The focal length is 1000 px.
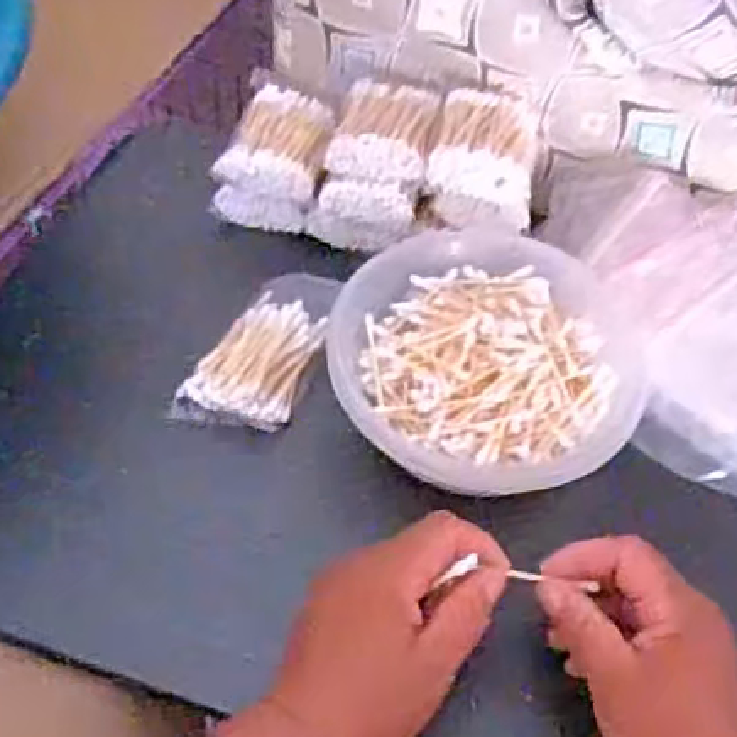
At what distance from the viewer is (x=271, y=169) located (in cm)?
60.9

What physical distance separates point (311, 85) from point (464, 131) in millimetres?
121

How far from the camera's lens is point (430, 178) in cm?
58.8

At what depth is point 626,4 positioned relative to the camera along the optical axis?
56.2 cm

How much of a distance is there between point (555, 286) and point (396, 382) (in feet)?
0.372

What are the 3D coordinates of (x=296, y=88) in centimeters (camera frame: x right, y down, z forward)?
(-4.7, -18.4, 65.2)

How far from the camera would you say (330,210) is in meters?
0.613

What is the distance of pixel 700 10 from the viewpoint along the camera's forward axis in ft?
1.811

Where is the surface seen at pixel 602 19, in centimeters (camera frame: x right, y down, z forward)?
(13.5, -20.1, 57.1)

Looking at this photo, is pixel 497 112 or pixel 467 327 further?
pixel 497 112

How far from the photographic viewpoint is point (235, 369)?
1.836ft

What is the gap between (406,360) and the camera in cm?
53.8

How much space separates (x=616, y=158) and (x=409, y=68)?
0.142 m

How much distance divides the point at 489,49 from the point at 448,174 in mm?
86

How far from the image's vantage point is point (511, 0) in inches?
22.62

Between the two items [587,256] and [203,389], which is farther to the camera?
[587,256]

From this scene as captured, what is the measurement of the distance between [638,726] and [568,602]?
5.8 cm

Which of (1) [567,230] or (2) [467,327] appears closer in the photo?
(2) [467,327]

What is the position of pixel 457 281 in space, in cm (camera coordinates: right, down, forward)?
(5.1, -5.0, 57.1)

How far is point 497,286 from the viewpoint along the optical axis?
0.569 meters

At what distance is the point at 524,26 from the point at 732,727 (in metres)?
0.393
